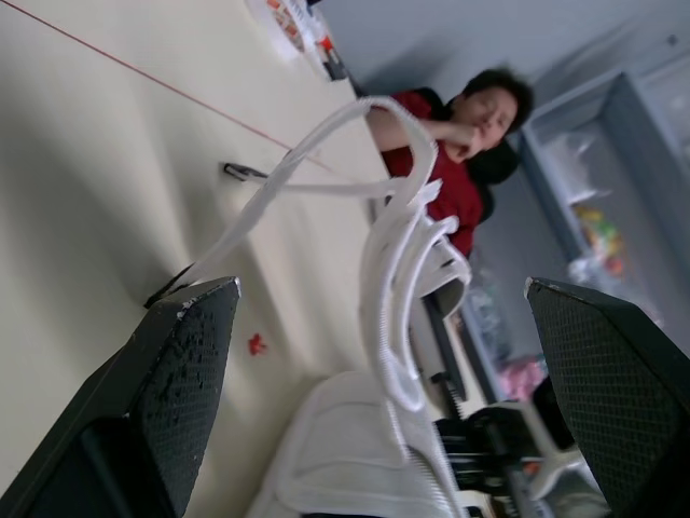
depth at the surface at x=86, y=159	15.5 centimeters
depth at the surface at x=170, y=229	18.2 centimeters
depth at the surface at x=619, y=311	7.3 centimeters
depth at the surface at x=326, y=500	14.6 centimeters
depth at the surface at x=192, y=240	19.2 centimeters
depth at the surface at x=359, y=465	15.7 centimeters
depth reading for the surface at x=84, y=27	18.5 centimeters
